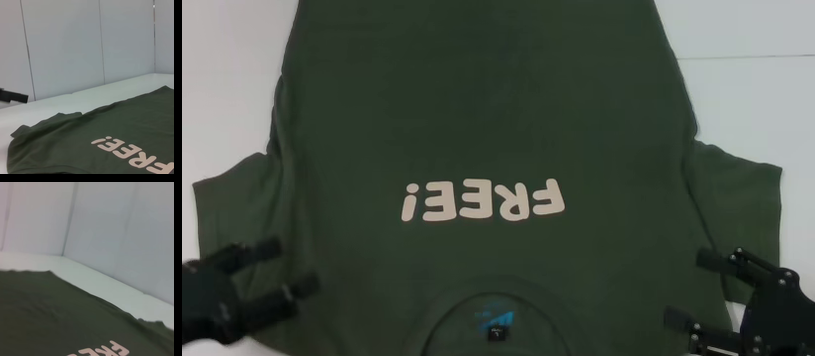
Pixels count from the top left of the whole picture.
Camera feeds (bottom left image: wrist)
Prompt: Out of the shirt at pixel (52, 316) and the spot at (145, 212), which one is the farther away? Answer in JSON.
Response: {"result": "spot at (145, 212)"}

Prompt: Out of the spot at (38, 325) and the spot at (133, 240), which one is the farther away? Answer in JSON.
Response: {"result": "spot at (133, 240)"}

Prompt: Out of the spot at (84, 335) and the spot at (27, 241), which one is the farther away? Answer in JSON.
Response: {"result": "spot at (27, 241)"}

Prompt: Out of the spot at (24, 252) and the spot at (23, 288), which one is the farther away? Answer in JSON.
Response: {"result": "spot at (24, 252)"}

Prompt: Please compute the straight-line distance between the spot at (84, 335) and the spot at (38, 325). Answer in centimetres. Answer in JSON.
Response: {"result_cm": 9.6}

